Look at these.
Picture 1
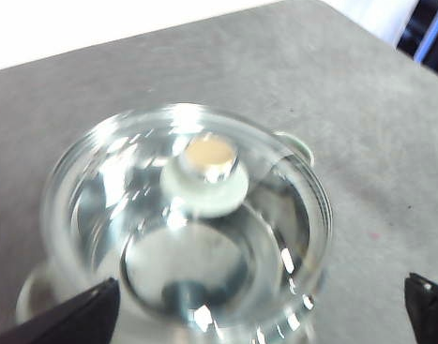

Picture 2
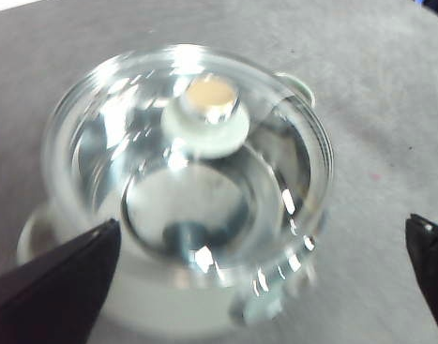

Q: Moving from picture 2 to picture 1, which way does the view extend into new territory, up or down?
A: up
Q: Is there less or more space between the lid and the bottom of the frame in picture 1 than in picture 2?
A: less
